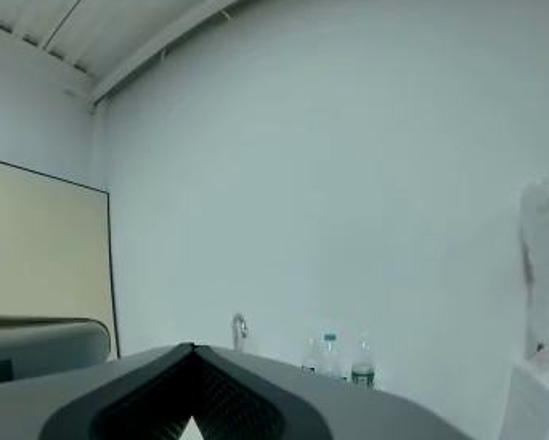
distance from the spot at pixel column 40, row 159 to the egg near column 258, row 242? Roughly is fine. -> No egg in view, so I can't say.
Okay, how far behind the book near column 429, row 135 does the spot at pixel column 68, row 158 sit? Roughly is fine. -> I don't see the book anywhere in the frame.
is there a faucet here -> Yep.
